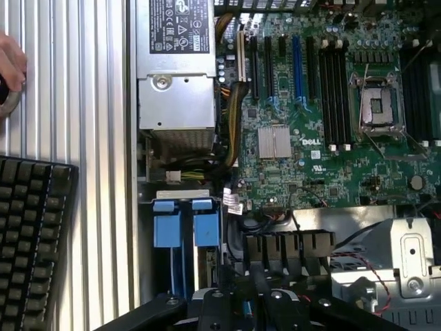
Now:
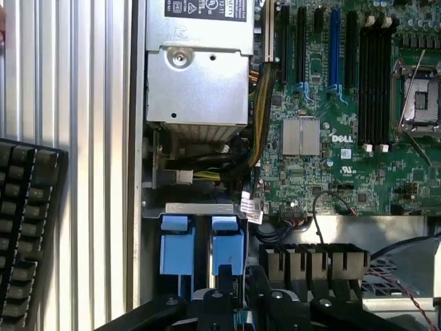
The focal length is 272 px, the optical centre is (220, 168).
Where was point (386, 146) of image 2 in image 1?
[348, 145]
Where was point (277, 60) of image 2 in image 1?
[249, 80]
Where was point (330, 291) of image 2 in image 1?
[303, 267]
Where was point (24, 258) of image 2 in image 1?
[42, 259]
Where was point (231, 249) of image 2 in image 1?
[208, 226]
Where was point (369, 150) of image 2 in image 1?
[334, 150]
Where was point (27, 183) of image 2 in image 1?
[45, 194]
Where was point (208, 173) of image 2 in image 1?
[193, 173]
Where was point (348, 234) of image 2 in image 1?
[325, 226]
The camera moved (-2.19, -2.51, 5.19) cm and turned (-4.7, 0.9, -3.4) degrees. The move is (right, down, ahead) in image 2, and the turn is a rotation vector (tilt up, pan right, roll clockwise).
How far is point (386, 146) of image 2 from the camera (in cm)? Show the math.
In image 1: (348, 145)
Lens distortion: small
With the camera's turn undone = (348, 145) rotated by (4.7, -0.9, 3.4) degrees = (346, 130)
Disparity in x = 346 - 386 = -40 px
Pixels from centre = 346 - 220 = 126 px
Depth = (focal length * move right - pixels from centre * move ahead) / disparity = (272 * (-2.19) - 126 * 5.19) / (-40) = (-595.68 - 653.94) / (-40) = -1249.62 / (-40) = 31.2 cm
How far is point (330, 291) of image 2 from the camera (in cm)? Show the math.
In image 1: (303, 267)
Lens distortion: small
With the camera's turn undone = (303, 267) rotated by (4.7, -0.9, 3.4) degrees = (291, 246)
Disparity in y = 246 - 291 = -45 px
Pixels from centre = 246 - 168 = 78 px
Depth = (focal length * move down - pixels from centre * move ahead) / disparity = (272 * (-2.51) - 78 * 5.19) / (-45) = (-682.72 - 404.82) / (-45) = -1087.54 / (-45) = 24.2 cm
